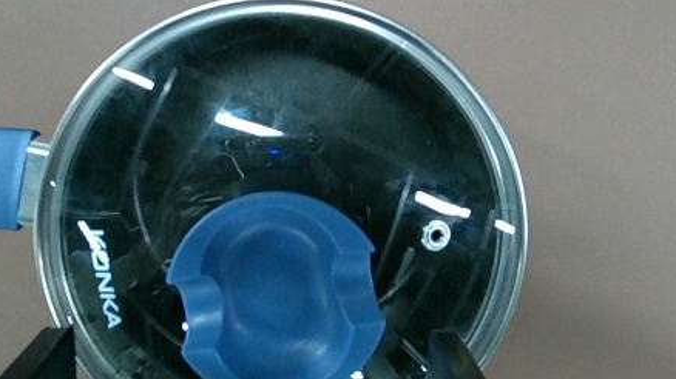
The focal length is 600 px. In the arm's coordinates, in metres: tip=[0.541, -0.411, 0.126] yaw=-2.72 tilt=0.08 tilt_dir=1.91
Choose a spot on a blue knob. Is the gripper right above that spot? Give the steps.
Blue knob: pixel (275, 311)
Going straight down, the gripper lands at: (255, 330)
Error right in the image ≈ 0.006 m
Error up in the image ≈ 0.004 m
Image right, in the arm's axes = (cos(yaw), sin(yaw)) = (cos(-2.72), sin(-2.72)) = (-0.912, -0.409)
Image up, in the arm's axes = (-sin(yaw), cos(yaw)) = (0.409, -0.912)
Move = error right · image right + error up · image up = 0.006 · (-0.912, -0.409) + 0.004 · (0.409, -0.912) = (-0.004, -0.006) m
Goal = tip + move = (0.541, -0.411) + (-0.004, -0.006) = (0.537, -0.417) m
Distance to move = √((-0.004)² + (-0.006)²) = 0.007 m
Lined up (within 0.02 m)? 0.007 < 0.02, so yes
